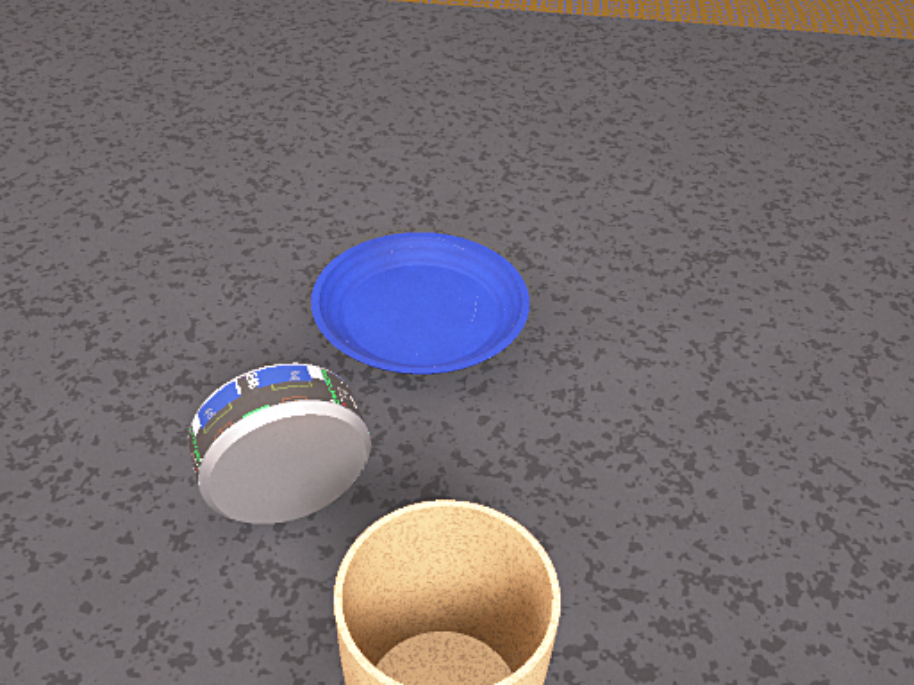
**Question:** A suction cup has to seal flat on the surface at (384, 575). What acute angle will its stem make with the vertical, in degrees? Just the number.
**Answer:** 89

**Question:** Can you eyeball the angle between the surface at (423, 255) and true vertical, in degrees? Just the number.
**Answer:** 56

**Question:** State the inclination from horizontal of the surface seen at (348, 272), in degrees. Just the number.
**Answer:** 40

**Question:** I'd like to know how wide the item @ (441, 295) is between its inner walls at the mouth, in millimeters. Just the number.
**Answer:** 129

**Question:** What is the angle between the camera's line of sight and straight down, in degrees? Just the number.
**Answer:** 47

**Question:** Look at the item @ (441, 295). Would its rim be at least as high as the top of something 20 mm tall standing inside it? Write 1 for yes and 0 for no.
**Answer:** 0

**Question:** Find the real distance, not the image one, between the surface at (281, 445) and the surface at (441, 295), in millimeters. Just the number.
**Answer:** 205

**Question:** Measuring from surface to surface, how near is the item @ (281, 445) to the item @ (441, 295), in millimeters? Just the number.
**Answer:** 56

